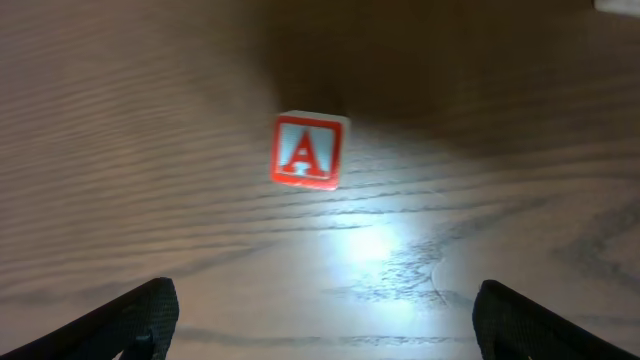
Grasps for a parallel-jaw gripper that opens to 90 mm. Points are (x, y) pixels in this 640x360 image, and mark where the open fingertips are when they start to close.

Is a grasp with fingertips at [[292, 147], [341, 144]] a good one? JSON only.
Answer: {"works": false, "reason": "too_narrow"}

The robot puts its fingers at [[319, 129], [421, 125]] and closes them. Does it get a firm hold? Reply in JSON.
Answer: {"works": false, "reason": "finger_hits_object"}

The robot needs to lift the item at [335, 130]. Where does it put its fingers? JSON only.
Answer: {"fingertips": [[265, 139], [370, 149]]}

